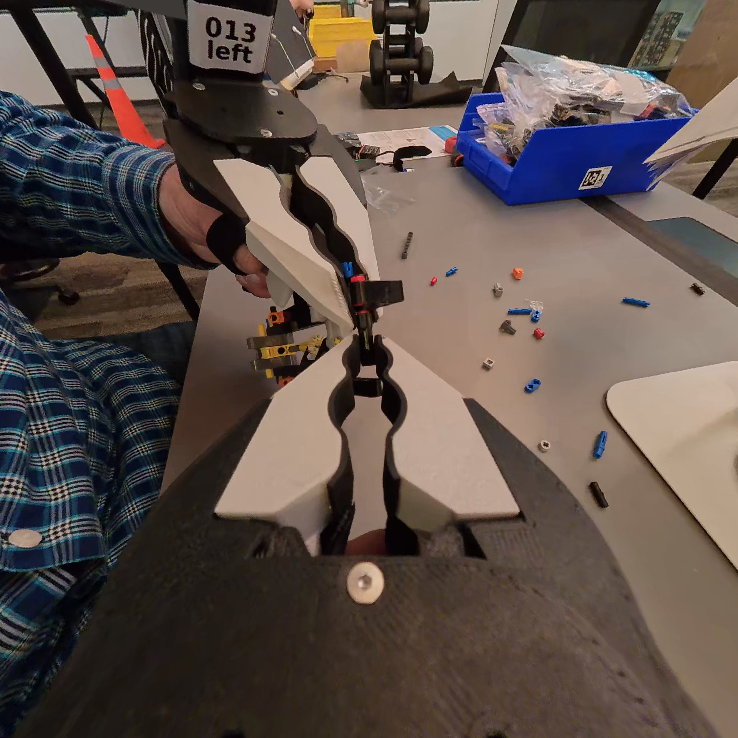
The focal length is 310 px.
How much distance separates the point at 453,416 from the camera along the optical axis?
8.9cm

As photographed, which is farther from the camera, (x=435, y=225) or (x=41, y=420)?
(x=435, y=225)

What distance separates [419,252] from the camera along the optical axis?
41.4 cm

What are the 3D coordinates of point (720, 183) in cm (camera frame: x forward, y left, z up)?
(213.0, -241.8, 127.8)

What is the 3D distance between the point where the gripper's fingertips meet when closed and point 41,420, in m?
0.185

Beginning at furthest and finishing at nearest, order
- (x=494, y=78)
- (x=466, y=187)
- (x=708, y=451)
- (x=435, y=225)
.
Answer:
(x=494, y=78), (x=466, y=187), (x=435, y=225), (x=708, y=451)

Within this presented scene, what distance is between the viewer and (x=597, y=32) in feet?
3.142

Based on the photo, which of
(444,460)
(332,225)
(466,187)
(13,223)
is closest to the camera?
(444,460)

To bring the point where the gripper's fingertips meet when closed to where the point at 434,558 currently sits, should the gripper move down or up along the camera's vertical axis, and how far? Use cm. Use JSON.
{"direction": "down", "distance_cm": 4.7}

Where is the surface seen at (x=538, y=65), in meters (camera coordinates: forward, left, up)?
(0.437, -0.240, 0.429)

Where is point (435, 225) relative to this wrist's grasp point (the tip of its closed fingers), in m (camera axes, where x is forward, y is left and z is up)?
(0.305, -0.097, 0.197)

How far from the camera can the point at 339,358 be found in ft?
0.374

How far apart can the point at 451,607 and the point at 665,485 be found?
265 millimetres

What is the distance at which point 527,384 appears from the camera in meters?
0.270

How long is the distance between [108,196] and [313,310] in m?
0.214

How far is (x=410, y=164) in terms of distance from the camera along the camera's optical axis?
25.85 inches

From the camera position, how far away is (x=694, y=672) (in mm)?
159

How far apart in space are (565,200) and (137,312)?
164.6 cm

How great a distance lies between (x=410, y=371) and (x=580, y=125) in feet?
1.816

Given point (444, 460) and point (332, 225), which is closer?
point (444, 460)

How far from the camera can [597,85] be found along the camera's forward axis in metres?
0.421

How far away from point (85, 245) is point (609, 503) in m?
0.478

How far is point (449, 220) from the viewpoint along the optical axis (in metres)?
0.470

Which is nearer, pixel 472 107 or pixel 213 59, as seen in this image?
pixel 213 59

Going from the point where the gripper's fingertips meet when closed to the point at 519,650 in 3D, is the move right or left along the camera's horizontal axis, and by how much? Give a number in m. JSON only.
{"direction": "right", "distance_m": 0.020}

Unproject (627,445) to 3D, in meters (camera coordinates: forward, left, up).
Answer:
(0.237, -0.198, -0.059)

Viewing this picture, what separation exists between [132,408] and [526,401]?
33.3cm
